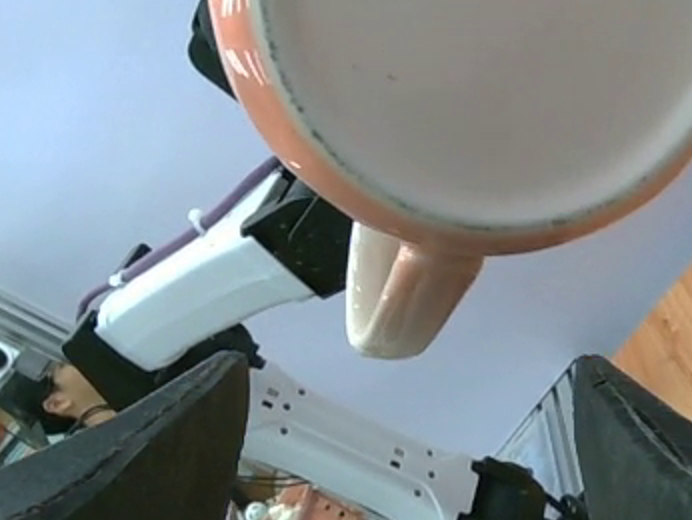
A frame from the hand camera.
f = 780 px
The side-to-side move that centers the gripper on the orange mug is 13 mm to the right.
Only counting the approach direction, the orange mug is forward of the fingertip plane by 16 mm.
